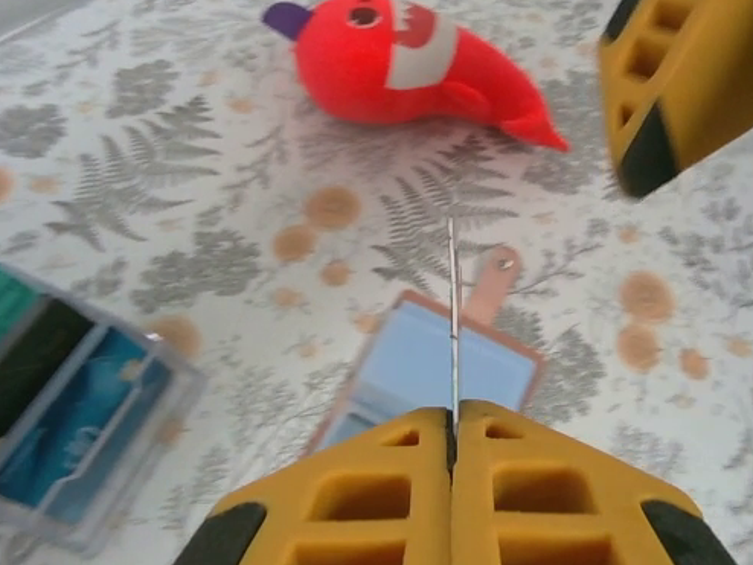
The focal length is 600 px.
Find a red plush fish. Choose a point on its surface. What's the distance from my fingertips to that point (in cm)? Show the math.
Where the fingertips would meet: at (452, 435), depth ≈ 9.3 cm
Red plush fish: at (383, 60), depth ≈ 42.2 cm
Ahead = object depth - fingertip depth = 42.2 - 9.3 = 32.9 cm
Right of the fingertips ≈ -4.2 cm
Down from the fingertips ≈ -14.2 cm
Straight-line distance = sqrt(ahead^2 + right^2 + down^2) = sqrt(32.9^2 + (-4.2)^2 + (-14.2)^2) = 36.1 cm
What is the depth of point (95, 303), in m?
0.387
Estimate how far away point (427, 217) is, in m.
0.452
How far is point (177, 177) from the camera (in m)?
0.451
